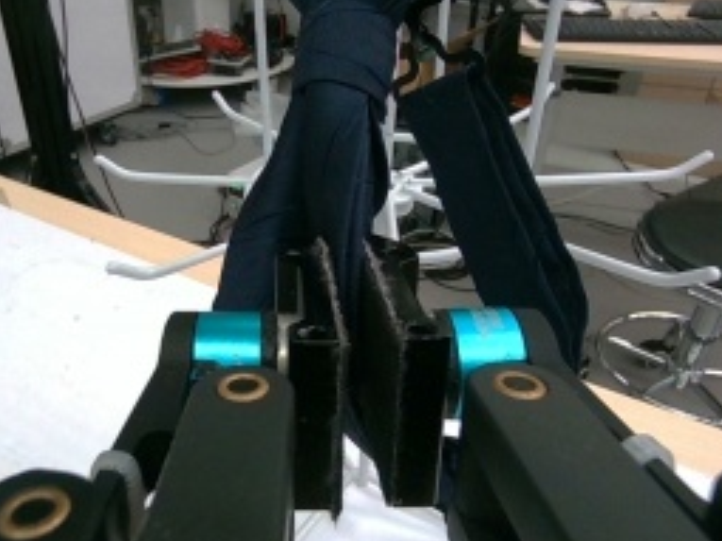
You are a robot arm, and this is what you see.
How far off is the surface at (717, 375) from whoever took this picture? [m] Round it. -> I'd say 1.32 m.
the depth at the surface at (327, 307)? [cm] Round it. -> I'd say 9 cm.
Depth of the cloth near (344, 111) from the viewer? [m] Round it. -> About 0.10 m from the camera.
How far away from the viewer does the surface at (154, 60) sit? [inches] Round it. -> I'd estimate 110 in.
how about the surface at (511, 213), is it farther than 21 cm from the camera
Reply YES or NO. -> NO
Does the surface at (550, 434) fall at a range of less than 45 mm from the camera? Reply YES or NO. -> NO
